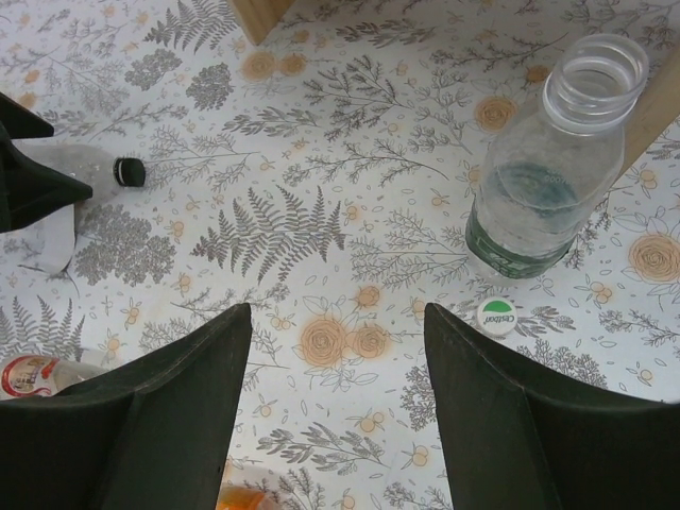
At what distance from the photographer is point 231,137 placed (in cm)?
44.7

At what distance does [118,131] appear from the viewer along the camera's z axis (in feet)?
1.585

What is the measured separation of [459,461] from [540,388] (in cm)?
4.1

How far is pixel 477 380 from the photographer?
3.54 inches

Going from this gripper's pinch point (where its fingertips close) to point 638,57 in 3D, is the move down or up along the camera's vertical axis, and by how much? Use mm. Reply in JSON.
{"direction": "up", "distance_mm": 88}

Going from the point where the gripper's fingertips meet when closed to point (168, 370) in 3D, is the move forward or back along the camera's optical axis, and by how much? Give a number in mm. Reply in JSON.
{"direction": "back", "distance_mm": 64}

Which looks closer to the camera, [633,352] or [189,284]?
[633,352]

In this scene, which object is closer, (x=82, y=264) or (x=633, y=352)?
(x=633, y=352)

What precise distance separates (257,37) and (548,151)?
402 mm

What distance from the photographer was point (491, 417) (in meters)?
0.082

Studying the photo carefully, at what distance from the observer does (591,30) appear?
39.3cm

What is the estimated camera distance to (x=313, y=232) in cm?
39.7

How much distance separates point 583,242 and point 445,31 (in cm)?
25.4

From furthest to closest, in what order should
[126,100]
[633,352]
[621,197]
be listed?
1. [126,100]
2. [621,197]
3. [633,352]

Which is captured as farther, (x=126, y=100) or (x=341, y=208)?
(x=126, y=100)

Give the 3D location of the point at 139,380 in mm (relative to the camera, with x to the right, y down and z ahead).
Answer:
(-38, 23, 79)

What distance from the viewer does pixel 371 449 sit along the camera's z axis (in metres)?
0.335

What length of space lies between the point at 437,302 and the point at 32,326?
416mm

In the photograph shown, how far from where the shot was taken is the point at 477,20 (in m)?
0.422

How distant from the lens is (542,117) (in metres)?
0.164

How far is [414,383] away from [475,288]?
94 mm

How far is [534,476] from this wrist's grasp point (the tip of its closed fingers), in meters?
0.092

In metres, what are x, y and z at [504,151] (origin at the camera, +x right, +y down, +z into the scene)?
(0.078, -0.051, 0.198)

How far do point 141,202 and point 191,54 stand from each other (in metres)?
0.191

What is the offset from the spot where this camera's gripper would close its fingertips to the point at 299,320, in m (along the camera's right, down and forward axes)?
(-0.036, 0.036, 0.227)

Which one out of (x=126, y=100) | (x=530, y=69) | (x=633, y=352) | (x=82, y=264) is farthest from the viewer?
(x=126, y=100)

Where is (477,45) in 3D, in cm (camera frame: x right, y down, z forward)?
(13.8, -21.5, 41.5)
